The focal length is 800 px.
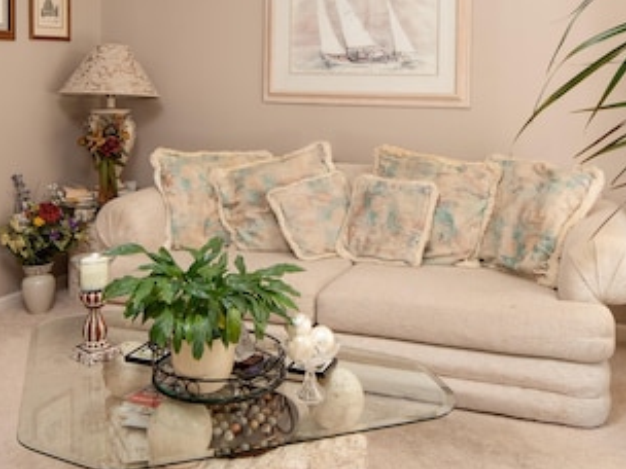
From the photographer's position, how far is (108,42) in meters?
5.04

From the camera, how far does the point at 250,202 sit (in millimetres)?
3959

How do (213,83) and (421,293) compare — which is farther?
(213,83)

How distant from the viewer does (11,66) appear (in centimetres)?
437

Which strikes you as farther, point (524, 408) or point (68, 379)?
point (524, 408)

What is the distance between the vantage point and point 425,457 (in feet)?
9.05

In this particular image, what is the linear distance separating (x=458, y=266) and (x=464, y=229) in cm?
17

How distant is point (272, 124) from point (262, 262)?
47.2 inches

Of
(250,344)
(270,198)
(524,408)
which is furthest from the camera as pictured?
(270,198)

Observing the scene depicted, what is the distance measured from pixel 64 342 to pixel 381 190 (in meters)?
1.67

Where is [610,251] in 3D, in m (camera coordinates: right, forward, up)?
(1.12, 3.02, -0.06)

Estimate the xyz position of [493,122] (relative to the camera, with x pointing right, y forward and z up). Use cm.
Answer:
(94, 415, 59)

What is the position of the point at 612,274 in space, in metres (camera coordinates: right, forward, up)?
(1.12, 3.02, -0.15)

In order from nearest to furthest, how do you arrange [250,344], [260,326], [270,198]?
[260,326], [250,344], [270,198]

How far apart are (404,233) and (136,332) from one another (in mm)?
1321

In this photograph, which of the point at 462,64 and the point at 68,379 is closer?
the point at 68,379

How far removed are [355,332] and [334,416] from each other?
3.90 ft

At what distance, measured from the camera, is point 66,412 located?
215 centimetres

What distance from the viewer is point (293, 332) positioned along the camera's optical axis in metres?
2.33

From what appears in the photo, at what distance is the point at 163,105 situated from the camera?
16.1 ft

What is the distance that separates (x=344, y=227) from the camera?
385 cm

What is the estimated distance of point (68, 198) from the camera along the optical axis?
4.48 m

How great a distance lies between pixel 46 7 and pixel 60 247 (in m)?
1.43
